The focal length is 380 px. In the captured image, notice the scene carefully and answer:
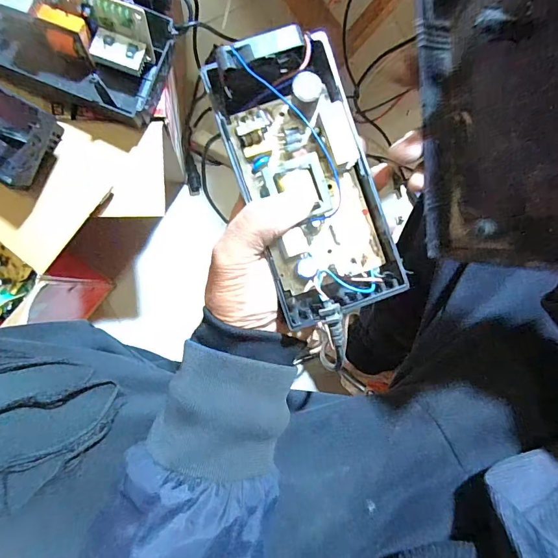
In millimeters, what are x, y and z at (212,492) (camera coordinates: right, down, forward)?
(-38, 121, 218)

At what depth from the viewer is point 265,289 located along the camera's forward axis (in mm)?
235

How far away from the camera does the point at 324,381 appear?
0.771 metres

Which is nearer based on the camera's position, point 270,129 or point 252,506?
point 252,506

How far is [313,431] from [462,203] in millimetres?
204

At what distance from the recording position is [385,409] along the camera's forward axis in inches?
12.91

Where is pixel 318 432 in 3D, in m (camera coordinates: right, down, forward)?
(0.032, 0.124, 0.311)

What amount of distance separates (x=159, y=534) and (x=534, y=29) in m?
0.327

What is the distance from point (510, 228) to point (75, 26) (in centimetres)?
46.4

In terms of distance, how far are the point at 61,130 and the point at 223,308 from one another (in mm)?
351

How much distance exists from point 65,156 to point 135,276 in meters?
0.334

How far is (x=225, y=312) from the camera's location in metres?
0.230

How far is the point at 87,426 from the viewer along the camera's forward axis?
247 mm

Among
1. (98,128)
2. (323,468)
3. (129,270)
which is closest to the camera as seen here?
(323,468)

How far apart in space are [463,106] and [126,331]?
69.2cm

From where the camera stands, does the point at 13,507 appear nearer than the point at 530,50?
No

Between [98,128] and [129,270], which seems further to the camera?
[129,270]

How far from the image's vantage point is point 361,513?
0.294m

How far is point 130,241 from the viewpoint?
730mm

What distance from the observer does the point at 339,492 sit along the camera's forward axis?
29.7cm

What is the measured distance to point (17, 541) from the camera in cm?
22.9

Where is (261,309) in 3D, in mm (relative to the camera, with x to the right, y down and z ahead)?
(-11, 19, 235)

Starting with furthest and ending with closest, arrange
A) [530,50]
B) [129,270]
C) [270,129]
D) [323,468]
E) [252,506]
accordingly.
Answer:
1. [129,270]
2. [323,468]
3. [270,129]
4. [252,506]
5. [530,50]
